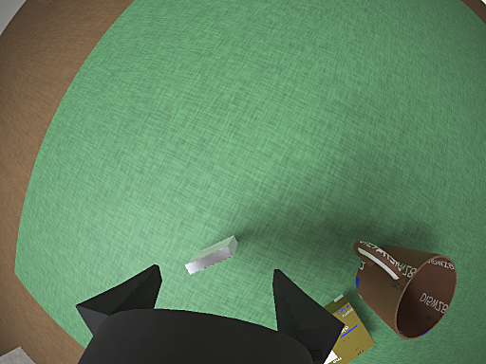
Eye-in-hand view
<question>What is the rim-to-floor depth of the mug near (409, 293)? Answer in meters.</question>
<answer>0.07m.</answer>
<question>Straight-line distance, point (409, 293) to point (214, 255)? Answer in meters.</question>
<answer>0.20m.</answer>
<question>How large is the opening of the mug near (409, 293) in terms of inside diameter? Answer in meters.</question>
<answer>0.07m.</answer>
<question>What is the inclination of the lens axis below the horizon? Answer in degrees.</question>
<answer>84 deg.</answer>
